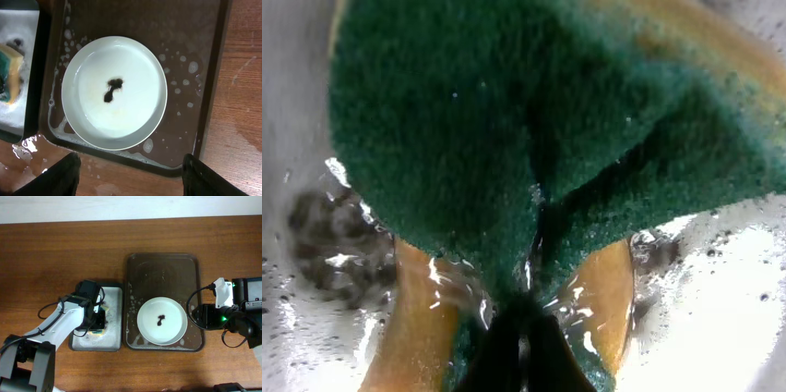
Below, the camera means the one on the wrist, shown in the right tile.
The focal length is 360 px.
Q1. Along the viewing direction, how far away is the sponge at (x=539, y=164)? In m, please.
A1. That's 0.080 m.

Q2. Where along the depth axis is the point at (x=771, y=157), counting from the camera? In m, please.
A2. It's 0.078 m away.

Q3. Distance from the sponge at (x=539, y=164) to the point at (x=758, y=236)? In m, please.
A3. Around 0.067 m.

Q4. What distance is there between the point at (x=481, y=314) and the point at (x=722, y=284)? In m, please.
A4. About 0.070 m apart.

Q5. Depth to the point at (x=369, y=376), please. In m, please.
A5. Roughly 0.102 m.

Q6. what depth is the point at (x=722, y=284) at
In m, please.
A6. Somewhere near 0.103 m.

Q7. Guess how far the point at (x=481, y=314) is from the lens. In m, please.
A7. About 0.094 m from the camera.

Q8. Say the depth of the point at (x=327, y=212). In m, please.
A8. It's roughly 0.085 m from the lens.

